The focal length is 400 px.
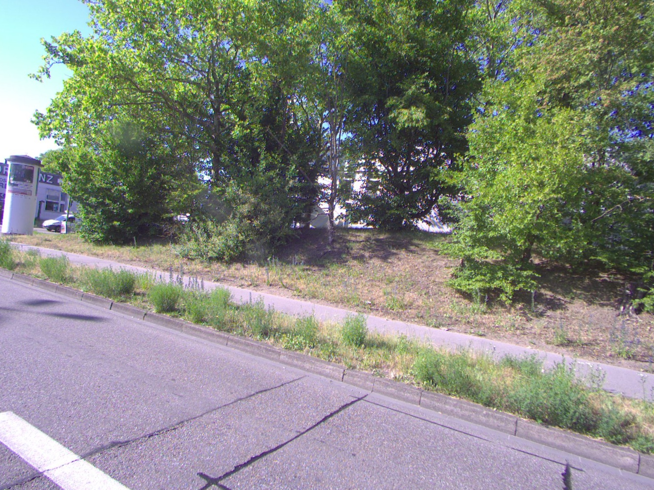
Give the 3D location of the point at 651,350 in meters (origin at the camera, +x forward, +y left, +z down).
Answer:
(7.83, -6.03, 1.90)

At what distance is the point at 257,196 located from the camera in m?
14.6

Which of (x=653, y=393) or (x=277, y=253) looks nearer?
(x=653, y=393)

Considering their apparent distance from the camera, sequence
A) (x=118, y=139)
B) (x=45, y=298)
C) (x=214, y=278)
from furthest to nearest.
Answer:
(x=118, y=139) → (x=214, y=278) → (x=45, y=298)

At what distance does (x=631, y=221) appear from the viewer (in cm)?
914

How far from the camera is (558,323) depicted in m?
9.02

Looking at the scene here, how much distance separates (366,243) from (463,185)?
12.9 ft

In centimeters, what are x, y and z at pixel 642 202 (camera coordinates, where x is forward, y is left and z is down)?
(930, -690, -90)

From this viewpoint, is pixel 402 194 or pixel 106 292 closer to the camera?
pixel 106 292

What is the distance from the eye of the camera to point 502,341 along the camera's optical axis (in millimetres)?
8276

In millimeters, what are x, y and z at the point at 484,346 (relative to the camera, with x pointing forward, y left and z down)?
(7491, -2865, 1794)

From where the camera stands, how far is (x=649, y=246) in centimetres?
914

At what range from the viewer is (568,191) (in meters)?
9.39

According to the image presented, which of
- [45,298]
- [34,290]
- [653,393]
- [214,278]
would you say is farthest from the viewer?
[214,278]

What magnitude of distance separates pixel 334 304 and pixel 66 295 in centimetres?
607

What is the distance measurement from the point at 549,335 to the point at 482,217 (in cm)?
343

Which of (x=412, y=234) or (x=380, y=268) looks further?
(x=412, y=234)

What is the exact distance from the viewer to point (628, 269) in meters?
8.95

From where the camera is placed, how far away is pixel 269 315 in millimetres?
7033

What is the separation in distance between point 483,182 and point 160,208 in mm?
12265

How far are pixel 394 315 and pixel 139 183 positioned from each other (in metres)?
12.0

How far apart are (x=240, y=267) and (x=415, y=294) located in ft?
19.1

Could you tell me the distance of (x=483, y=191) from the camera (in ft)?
32.0
